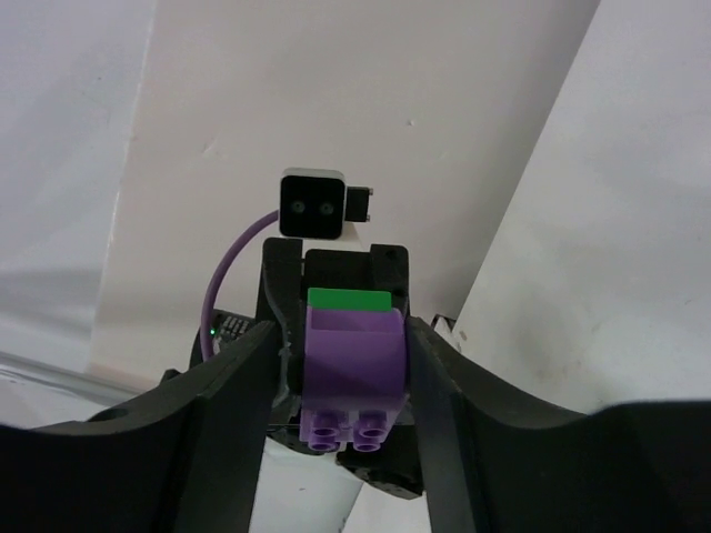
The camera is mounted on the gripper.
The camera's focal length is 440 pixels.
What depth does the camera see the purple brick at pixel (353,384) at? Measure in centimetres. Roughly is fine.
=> About 14 centimetres.
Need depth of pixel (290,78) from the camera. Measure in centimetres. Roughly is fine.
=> About 62 centimetres.
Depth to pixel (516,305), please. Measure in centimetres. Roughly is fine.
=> About 51 centimetres.
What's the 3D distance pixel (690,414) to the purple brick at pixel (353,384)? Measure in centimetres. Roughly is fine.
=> About 11 centimetres.
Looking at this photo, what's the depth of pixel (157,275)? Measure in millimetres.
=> About 708 millimetres.
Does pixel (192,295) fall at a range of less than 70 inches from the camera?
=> Yes.
